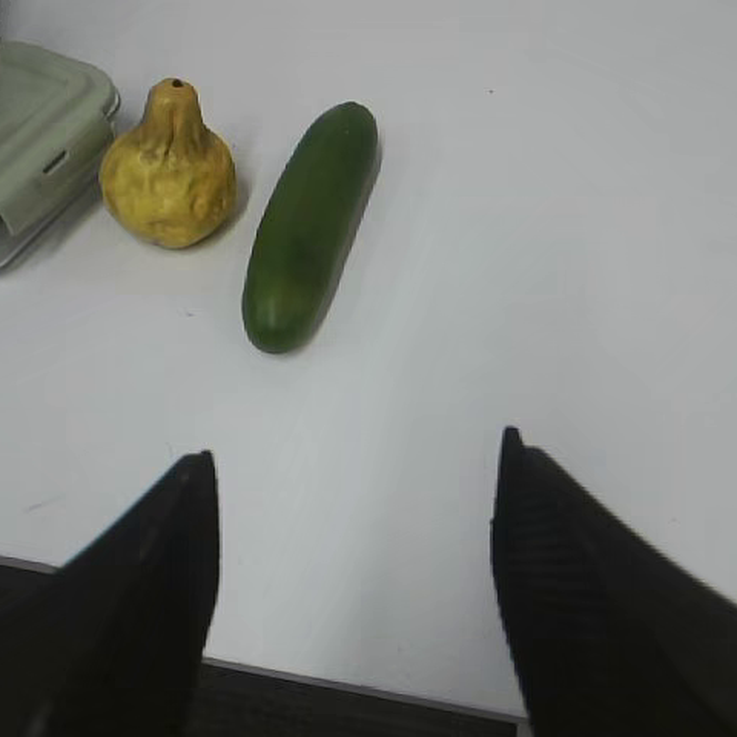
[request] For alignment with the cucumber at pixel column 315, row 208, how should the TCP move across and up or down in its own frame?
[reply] 1.7 centimetres to the left / 3.0 centimetres down
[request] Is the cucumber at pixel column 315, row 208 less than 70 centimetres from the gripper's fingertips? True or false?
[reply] true
